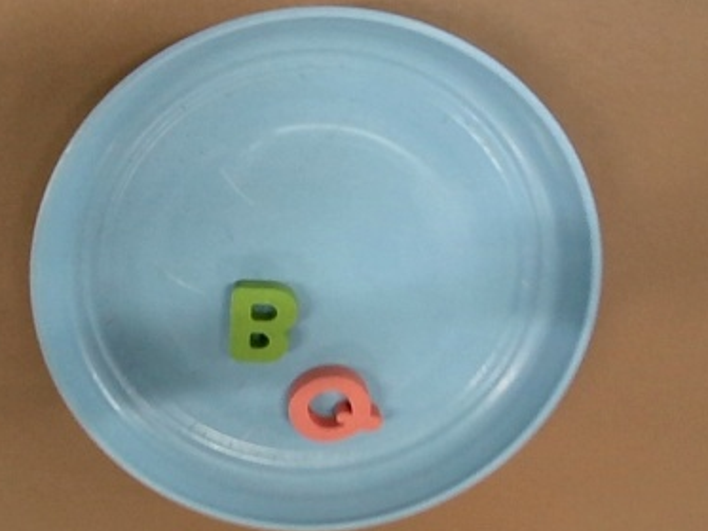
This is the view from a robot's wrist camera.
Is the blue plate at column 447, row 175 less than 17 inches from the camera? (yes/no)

Yes.

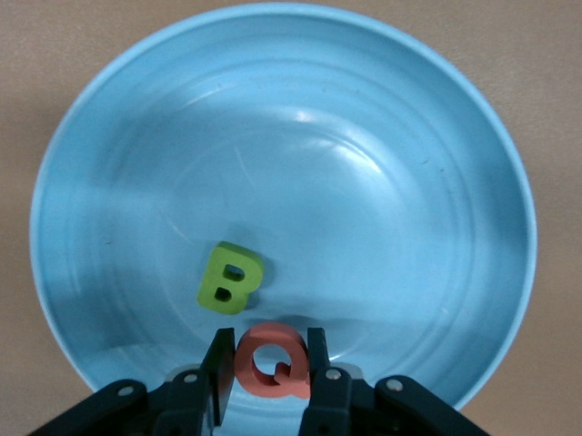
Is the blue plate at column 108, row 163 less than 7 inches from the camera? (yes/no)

Yes.

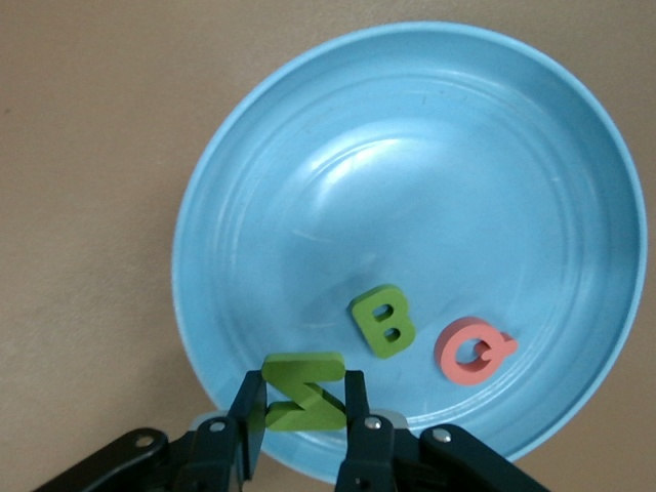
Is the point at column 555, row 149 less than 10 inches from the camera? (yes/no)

Yes.

